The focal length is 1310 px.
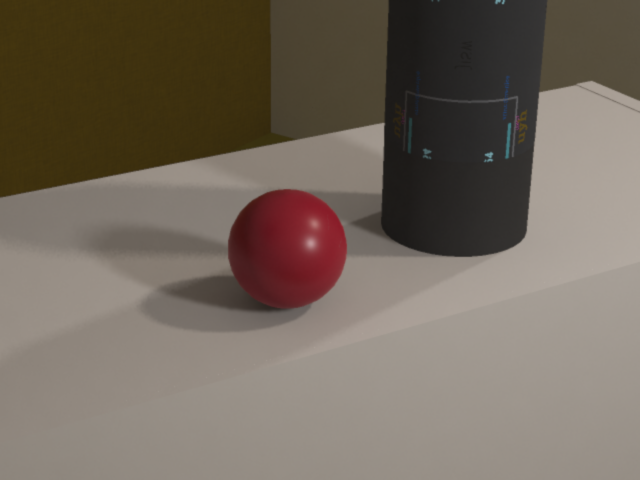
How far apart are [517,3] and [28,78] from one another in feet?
10.047

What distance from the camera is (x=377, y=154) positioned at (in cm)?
61.2

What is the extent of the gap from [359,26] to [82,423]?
367.4 centimetres

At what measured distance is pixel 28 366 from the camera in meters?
0.435

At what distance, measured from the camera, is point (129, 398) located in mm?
418

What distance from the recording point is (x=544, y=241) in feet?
1.733

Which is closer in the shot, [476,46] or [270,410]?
[270,410]

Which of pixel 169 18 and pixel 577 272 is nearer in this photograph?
pixel 577 272

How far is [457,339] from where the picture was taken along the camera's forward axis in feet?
1.566

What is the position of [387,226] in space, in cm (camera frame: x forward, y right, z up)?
(53.0, 2.7, 0.5)

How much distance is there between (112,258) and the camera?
50.9 cm

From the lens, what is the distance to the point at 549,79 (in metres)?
3.687

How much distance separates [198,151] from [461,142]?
142.14 inches

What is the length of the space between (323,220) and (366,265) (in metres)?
0.056

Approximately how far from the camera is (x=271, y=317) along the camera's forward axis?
1.535ft

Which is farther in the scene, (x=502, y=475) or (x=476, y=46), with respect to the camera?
(x=502, y=475)

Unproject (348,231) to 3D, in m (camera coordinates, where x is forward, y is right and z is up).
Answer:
(0.535, 0.012, 0.003)
